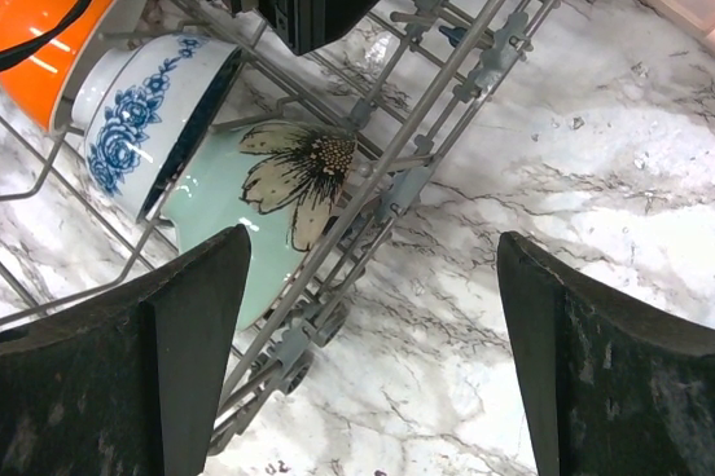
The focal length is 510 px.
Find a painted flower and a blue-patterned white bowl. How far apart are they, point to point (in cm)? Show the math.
Painted flower: pixel (303, 172), depth: about 22.9 cm
Blue-patterned white bowl: pixel (148, 101), depth: about 24.4 cm
Gap in the image plane: about 8.5 cm
Depth gap = 24.4 - 22.9 = 1.5 cm
Total distance = sqrt(gap in the image plane^2 + depth gap^2) = sqrt(8.5^2 + 1.5^2) = 8.6 cm
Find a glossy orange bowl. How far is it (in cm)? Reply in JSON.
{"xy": [30, 1], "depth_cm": 27.1}
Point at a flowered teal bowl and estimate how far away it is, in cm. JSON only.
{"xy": [270, 176], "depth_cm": 22.6}
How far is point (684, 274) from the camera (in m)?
0.287
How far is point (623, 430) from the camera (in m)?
0.068
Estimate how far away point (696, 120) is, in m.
0.280
